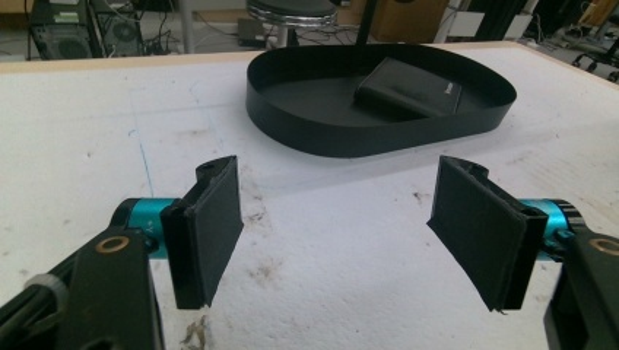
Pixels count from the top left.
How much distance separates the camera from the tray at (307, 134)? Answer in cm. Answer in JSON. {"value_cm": 24.1}
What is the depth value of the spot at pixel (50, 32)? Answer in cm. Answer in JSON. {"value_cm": 106.1}
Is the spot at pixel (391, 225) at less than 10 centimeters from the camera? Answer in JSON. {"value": false}
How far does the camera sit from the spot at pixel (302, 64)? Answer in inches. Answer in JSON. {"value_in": 13.6}
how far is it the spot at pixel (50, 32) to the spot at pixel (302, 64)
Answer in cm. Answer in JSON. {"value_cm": 118.0}
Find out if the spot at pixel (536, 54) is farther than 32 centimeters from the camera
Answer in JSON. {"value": true}
